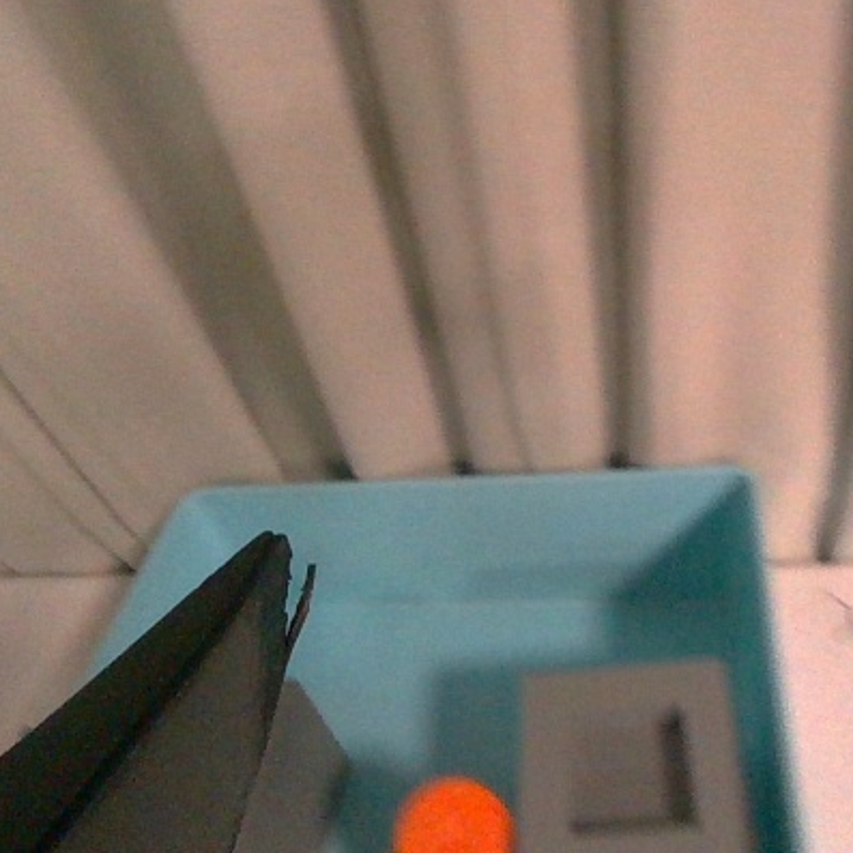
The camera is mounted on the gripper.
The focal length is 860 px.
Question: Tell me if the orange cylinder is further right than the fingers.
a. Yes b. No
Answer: b. No

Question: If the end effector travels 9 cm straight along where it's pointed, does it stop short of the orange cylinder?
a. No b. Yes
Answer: b. Yes

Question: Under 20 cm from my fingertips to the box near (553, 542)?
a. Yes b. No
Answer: b. No

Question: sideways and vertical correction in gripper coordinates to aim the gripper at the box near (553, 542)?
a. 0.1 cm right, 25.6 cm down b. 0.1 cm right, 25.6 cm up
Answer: a. 0.1 cm right, 25.6 cm down

